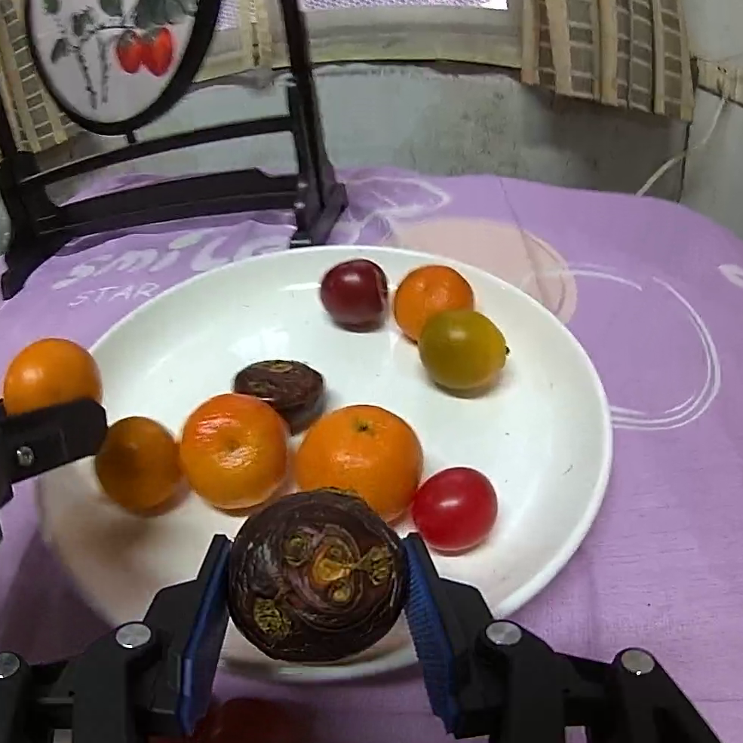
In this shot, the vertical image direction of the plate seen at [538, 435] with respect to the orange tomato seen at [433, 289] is down.
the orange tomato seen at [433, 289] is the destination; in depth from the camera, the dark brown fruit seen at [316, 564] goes farther
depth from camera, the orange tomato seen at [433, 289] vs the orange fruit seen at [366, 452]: farther
